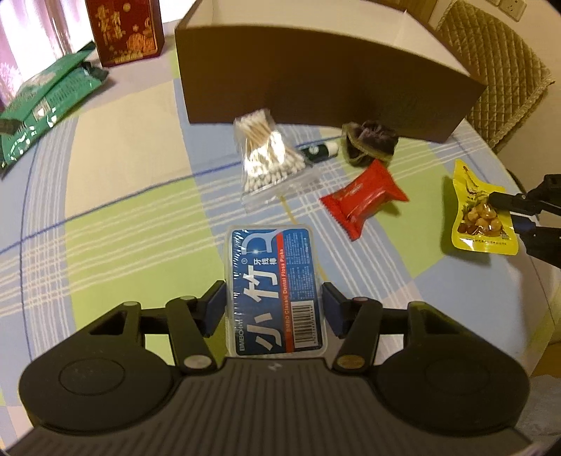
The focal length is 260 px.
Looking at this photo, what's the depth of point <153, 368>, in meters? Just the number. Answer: 0.053
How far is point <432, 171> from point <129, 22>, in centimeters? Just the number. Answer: 47.2
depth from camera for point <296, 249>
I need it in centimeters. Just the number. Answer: 14.5
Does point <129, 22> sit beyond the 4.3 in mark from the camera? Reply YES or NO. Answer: YES.
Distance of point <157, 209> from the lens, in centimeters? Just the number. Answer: 21.9
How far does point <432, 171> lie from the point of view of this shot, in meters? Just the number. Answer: 0.273
